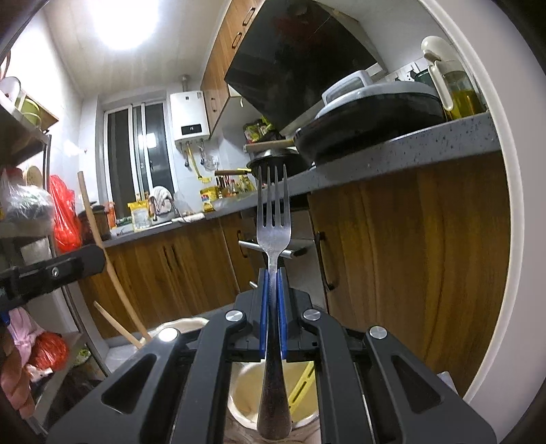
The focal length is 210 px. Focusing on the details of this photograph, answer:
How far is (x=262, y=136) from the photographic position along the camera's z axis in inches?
59.58

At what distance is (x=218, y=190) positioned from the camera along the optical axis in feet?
5.943

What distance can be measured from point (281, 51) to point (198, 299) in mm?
1650

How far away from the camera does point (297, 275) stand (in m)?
0.640

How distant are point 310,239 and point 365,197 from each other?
8.58 inches

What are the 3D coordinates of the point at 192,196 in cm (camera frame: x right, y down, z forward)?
(-72.6, -25.3, 186.3)

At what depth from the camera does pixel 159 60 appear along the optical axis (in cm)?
138.2

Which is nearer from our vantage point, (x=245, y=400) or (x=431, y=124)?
(x=245, y=400)

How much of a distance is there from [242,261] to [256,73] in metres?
1.242

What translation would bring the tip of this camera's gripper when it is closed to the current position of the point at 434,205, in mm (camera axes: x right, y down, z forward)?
(226, -62, 95)

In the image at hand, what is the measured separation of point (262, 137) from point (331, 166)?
4.269 feet

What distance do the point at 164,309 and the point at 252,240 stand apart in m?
0.940

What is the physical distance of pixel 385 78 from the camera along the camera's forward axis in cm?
64.4

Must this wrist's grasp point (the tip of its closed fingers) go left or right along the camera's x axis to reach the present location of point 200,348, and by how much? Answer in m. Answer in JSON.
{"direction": "left", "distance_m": 0.025}

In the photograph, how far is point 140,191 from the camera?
1813 mm

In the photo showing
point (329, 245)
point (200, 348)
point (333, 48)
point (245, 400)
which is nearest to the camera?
point (200, 348)

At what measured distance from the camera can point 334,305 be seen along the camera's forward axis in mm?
499

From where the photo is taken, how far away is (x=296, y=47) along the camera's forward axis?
0.740 metres

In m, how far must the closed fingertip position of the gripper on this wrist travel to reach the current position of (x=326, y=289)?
0.433

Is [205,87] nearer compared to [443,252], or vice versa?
[443,252]

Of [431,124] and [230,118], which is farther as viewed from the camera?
[230,118]

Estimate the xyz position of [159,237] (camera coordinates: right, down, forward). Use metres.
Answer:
(-0.751, 0.094, 1.285)

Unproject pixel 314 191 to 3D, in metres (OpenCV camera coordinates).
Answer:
(0.100, -0.074, 0.469)

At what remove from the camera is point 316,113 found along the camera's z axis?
1062mm

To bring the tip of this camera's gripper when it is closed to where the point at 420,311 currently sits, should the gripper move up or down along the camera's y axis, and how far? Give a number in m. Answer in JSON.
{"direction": "down", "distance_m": 0.113}

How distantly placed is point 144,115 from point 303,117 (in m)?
1.818

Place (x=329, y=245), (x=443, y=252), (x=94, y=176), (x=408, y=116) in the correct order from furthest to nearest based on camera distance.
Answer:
(x=94, y=176), (x=329, y=245), (x=408, y=116), (x=443, y=252)
